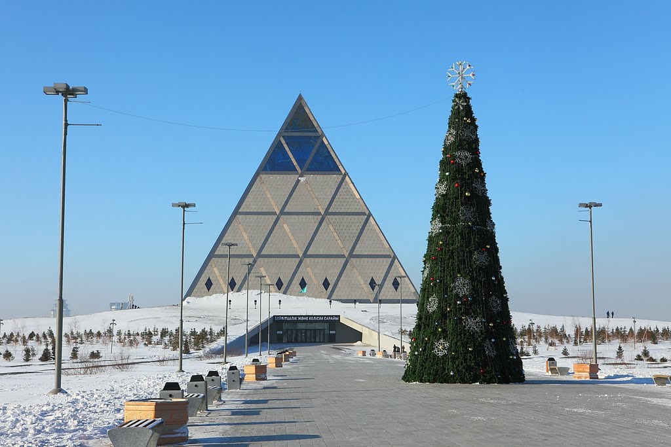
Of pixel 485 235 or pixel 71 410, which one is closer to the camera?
pixel 71 410

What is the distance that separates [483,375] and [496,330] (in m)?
1.37

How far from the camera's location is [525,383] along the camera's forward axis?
72.8ft

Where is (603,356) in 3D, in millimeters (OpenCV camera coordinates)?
(16117, 7990, 44281)

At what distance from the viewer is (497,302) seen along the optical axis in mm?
22016

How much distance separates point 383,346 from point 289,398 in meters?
51.0

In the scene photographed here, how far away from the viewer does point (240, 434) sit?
37.4 ft

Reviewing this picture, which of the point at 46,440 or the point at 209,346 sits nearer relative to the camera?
the point at 46,440

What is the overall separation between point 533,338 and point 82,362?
40.1m

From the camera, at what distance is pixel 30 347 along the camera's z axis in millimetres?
56375

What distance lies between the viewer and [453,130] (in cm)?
2322

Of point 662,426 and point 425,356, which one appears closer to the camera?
point 662,426

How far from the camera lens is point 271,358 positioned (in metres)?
36.9

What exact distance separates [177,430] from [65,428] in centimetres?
247

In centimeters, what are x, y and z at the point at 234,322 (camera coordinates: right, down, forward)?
(-1055, 1038, 7681)

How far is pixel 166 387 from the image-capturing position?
13227 millimetres

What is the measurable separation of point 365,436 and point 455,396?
7096 mm

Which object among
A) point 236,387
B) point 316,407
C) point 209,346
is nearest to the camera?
point 316,407

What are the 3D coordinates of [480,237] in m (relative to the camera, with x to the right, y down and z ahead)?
(4.40, 0.44, 22.38)

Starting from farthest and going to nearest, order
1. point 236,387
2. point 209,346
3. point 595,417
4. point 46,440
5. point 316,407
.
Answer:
point 209,346 > point 236,387 > point 316,407 > point 595,417 > point 46,440

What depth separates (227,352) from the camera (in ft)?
184

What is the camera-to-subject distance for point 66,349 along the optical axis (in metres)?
53.6

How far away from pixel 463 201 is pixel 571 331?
6042cm
